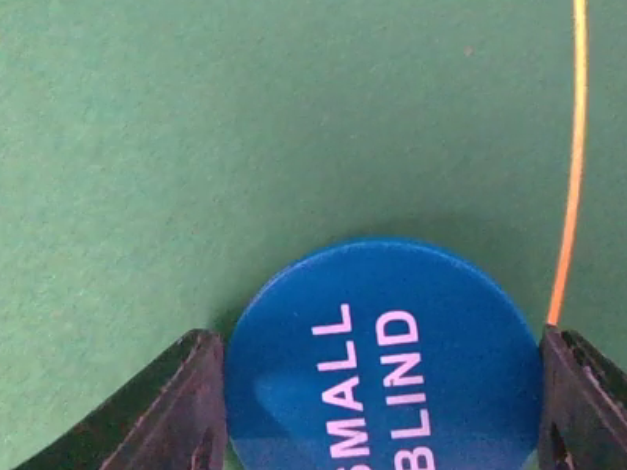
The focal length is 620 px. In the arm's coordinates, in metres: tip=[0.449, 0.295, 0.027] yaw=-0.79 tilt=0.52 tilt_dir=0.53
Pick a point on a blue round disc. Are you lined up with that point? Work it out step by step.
Blue round disc: pixel (384, 392)
Going straight down, the gripper lands at: (382, 367)
Offset right in the image ≈ -0.001 m
Offset up in the image ≈ -0.002 m
Image right, in the arm's axes = (cos(yaw), sin(yaw)) = (cos(-0.79), sin(-0.79)) = (0.704, -0.710)
Image up, in the arm's axes = (-sin(yaw), cos(yaw)) = (0.710, 0.704)
Move = offset right × image right + offset up × image up = -0.001 × (0.704, -0.710) + (-0.002) × (0.710, 0.704) = (-0.002, -0.001) m
Goal = tip + move = (0.449, 0.295) + (-0.002, -0.001) = (0.447, 0.294) m
Length of the move = √((-0.002)² + (-0.001)²) = 0.002 m
Lined up (within 0.02 m)? 0.002 < 0.02, so yes
